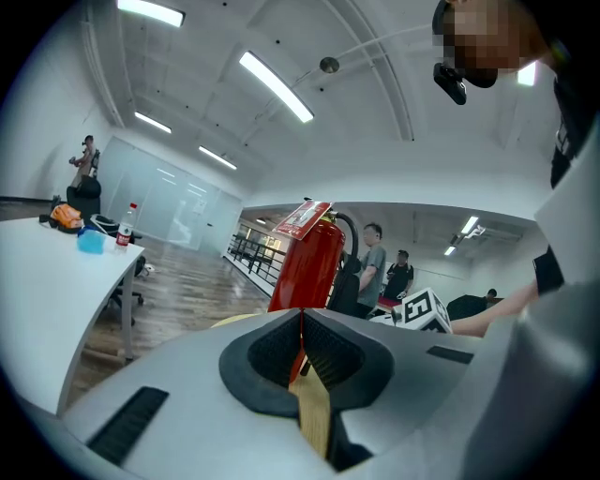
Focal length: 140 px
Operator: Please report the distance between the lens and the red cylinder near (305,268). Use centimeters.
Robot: That's 29.8 centimeters.
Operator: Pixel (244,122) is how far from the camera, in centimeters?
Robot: 294.4 centimeters from the camera.
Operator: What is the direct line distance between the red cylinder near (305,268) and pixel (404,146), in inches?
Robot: Roughly 115.2 inches.
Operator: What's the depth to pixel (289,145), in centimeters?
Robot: It's about 340.2 centimeters away.
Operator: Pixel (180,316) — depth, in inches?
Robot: Somewhere near 44.9 inches.
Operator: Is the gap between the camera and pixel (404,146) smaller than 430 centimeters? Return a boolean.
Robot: True
